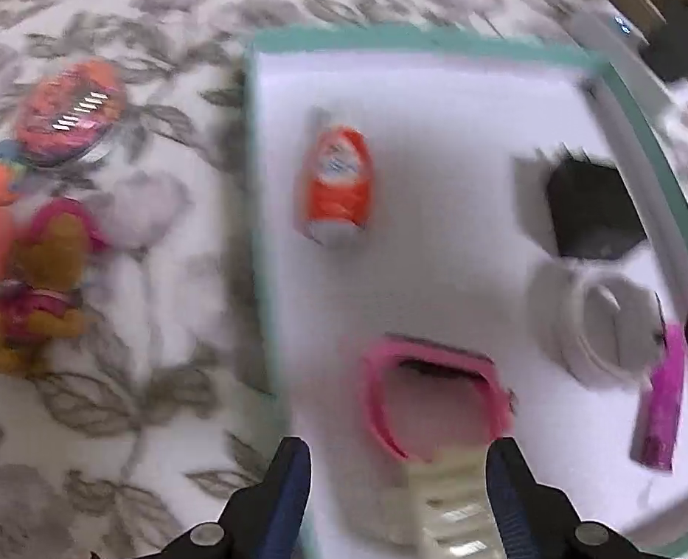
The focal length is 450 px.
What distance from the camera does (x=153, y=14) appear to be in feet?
0.87

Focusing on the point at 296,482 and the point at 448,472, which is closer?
the point at 296,482

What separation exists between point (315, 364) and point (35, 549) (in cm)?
15.9

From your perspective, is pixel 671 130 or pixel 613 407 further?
pixel 671 130

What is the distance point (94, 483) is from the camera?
0.16 m

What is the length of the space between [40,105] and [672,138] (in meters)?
0.42

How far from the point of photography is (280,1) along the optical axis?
0.906 feet

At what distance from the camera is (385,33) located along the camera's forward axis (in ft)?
0.76

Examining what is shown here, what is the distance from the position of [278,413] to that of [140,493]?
69mm

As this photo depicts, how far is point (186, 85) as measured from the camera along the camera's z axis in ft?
0.79

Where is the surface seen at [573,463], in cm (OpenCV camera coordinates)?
(10.3, 8.1, 17.3)

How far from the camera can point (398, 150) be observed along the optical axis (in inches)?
8.96

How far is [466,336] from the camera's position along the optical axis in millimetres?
192

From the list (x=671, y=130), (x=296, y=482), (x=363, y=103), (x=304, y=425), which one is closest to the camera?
(x=296, y=482)

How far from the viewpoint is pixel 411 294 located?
7.77 inches

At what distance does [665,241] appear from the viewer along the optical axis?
0.23m

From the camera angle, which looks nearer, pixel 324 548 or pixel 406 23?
pixel 324 548

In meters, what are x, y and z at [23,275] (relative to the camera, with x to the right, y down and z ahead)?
(-0.140, -0.006, 0.162)

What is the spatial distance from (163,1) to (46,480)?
12.27 inches

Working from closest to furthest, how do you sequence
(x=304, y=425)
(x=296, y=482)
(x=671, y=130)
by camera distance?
(x=296, y=482) < (x=304, y=425) < (x=671, y=130)

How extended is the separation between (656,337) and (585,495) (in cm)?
7.9

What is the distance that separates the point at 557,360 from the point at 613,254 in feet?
0.21

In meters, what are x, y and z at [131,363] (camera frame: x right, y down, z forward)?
(-0.093, 0.033, 0.179)
